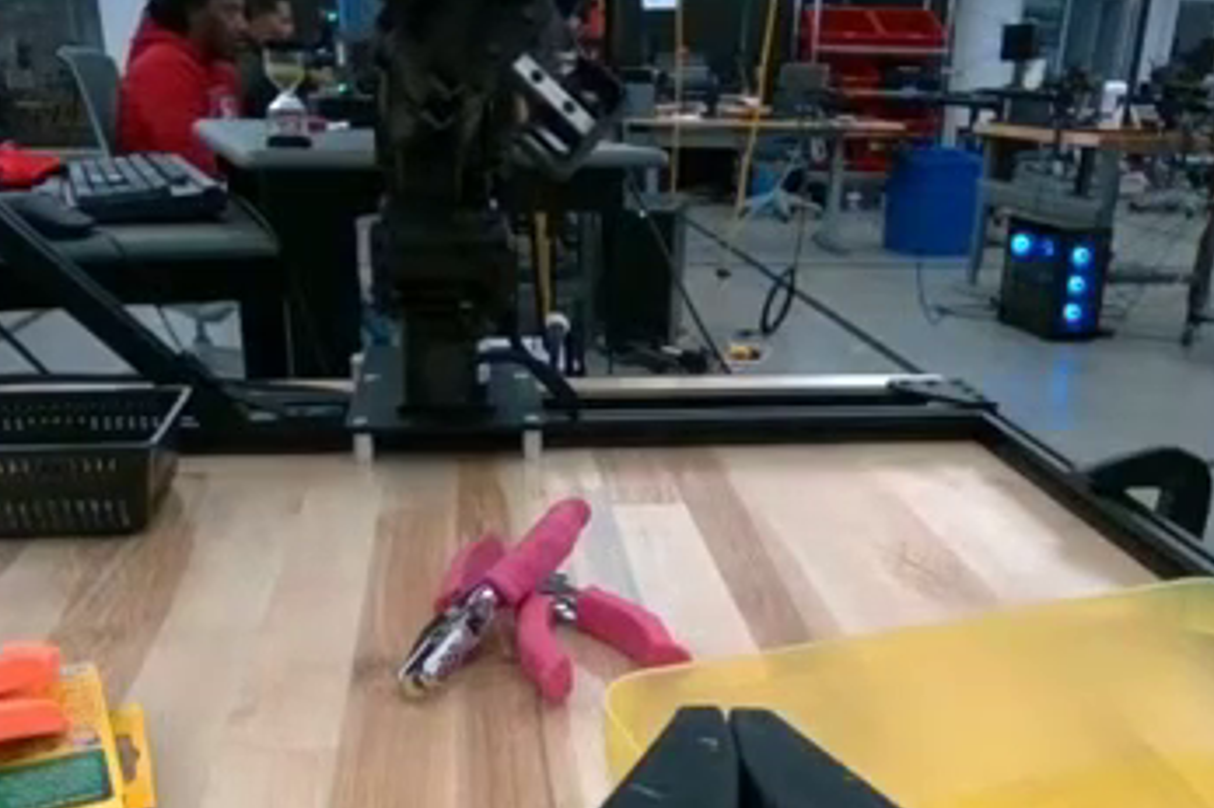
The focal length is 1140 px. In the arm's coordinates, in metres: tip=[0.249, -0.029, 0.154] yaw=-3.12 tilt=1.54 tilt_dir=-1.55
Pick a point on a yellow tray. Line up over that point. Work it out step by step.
Yellow tray: at (970, 725)
Spot straight below the gripper: below the image
Offset right in the image ~ 0.114 m
Offset up in the image ~ 0.248 m
Image right, in the arm's axes = (cos(yaw), sin(yaw)) = (cos(-3.12), sin(-3.12)) = (-1.000, -0.022)
Image up, in the arm's axes = (-sin(yaw), cos(yaw)) = (0.022, -1.000)
Move = offset right * image right + offset up * image up = 0.114 * (-1.000, -0.022) + 0.248 * (0.022, -1.000) = (-0.109, -0.251) m
Goal = tip + move = (0.249, -0.029) + (-0.109, -0.251) = (0.140, -0.280) m
Length of the move = sqrt((-0.109)**2 + (-0.251)**2) = 0.274 m
Already lined up (within 0.02 m)? 0.274 >= 0.02, so no
